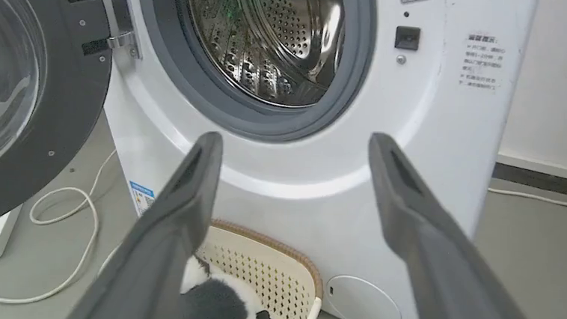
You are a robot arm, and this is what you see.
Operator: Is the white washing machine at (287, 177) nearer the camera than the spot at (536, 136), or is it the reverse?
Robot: I'd say the white washing machine at (287, 177).
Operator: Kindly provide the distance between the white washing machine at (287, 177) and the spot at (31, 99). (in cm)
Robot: I'd say 35.1 cm.
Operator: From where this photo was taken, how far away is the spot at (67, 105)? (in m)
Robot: Its depth is about 0.510 m.
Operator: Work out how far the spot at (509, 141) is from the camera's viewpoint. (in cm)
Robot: Approximately 84.0 cm.
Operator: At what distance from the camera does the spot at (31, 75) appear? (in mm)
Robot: Maybe 452 mm.
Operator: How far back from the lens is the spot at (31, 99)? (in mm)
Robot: Roughly 467 mm.
